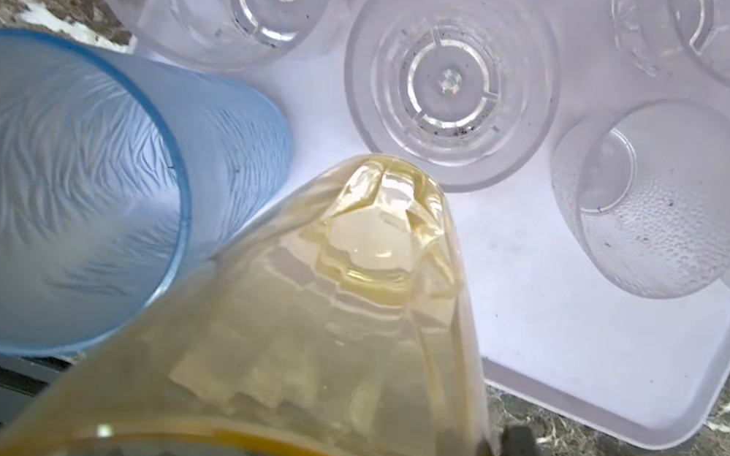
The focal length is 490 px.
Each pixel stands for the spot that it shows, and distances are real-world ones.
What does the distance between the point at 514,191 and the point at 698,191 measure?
0.113 m

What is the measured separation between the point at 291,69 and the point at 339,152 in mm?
48

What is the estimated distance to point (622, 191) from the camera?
17.5cm

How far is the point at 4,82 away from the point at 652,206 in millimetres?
211

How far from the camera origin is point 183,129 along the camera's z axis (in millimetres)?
155

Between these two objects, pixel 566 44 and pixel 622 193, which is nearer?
pixel 622 193

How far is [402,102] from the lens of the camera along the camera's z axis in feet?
0.895

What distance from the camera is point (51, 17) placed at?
0.292 metres

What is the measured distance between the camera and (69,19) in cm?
29.1

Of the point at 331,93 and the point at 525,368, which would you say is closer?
the point at 331,93

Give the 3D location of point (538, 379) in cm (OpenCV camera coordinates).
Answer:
(10.9, 8.9, 29.9)

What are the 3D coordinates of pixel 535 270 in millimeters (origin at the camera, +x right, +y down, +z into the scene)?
(103, 25, 284)

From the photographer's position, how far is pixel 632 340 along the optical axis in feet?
0.937

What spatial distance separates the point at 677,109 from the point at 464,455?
15.6 centimetres

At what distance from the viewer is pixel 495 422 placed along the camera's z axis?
1.026 feet

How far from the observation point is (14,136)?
176mm

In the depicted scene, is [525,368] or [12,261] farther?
[525,368]

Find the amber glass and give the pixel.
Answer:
(306,348)

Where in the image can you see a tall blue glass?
(17, 189)
